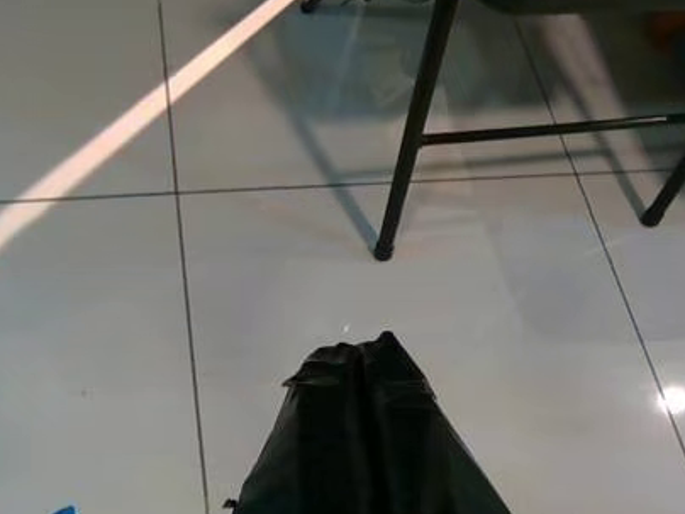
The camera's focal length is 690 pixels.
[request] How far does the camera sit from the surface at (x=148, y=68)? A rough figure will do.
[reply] 93 cm
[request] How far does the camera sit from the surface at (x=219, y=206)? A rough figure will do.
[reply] 85 cm
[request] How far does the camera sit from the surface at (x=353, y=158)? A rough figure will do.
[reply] 92 cm
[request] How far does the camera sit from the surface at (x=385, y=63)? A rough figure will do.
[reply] 102 cm
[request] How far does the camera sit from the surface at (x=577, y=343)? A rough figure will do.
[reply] 85 cm
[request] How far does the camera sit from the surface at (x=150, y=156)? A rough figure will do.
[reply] 86 cm
